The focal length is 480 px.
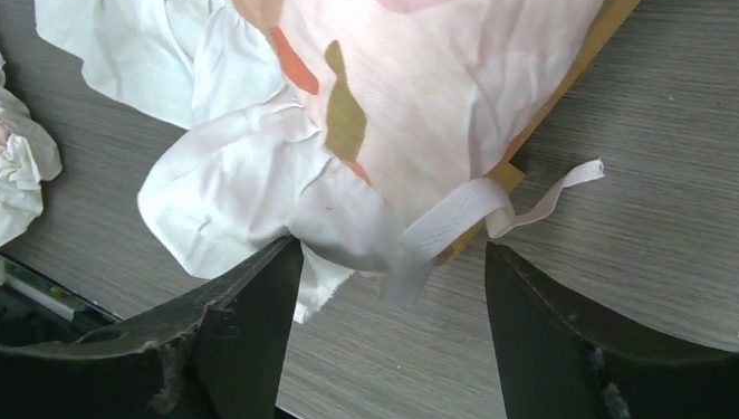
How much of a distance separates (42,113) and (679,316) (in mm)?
528

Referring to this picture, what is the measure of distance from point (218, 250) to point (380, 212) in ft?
0.163

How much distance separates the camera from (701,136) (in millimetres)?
213

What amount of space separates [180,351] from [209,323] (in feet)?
0.042

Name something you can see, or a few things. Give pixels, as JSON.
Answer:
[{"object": "white tie ribbon", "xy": [461, 216]}]

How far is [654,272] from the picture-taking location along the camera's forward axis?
220 mm

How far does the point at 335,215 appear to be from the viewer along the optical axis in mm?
136

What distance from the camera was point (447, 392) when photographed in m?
0.266

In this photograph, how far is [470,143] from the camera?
0.410 ft

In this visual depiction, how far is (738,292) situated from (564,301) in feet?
0.549

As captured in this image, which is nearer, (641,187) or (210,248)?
(210,248)

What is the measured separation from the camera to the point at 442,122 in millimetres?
124

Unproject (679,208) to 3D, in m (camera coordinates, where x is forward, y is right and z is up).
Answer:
(0.216, 0.145, 0.000)

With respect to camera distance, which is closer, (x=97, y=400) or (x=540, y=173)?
(x=97, y=400)

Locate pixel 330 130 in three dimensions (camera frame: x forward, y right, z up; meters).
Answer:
(0.139, -0.011, 0.023)

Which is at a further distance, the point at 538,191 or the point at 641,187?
the point at 538,191

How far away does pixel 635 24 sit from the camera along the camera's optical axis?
22.8 centimetres

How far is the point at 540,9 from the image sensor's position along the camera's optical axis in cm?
11.7
